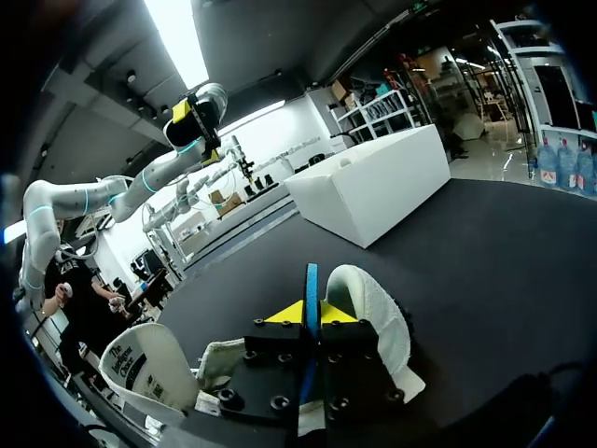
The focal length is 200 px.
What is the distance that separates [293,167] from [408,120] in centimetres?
257.1

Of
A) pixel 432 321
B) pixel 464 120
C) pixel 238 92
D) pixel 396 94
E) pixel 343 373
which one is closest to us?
pixel 343 373

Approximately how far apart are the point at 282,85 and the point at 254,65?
1.09m

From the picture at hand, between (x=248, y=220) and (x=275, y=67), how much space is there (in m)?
4.28

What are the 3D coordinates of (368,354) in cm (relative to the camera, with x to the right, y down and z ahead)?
(2.3, 5.0, 6.5)

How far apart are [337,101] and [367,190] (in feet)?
17.08

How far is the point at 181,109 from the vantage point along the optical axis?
0.648 ft

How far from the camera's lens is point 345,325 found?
0.08m

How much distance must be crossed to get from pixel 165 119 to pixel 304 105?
11.051 feet

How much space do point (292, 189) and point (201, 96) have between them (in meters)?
0.36

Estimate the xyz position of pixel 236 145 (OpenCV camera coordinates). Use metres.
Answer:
(-0.604, -0.671, 1.371)

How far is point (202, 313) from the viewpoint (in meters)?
0.40

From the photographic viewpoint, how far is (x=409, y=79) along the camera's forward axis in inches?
80.63

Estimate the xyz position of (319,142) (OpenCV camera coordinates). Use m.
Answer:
(0.157, -1.990, 4.160)

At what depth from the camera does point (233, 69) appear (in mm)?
2683

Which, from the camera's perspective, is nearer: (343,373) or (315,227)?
(343,373)

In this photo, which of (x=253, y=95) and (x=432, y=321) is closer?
(x=432, y=321)

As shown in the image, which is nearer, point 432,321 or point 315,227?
point 432,321

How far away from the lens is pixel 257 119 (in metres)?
4.07

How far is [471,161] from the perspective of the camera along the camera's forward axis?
2124 mm

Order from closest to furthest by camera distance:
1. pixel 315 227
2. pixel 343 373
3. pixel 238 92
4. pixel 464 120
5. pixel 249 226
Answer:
pixel 343 373
pixel 315 227
pixel 249 226
pixel 464 120
pixel 238 92

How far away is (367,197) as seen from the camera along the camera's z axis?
30.7 centimetres

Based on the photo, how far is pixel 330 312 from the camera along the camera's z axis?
0.10 meters
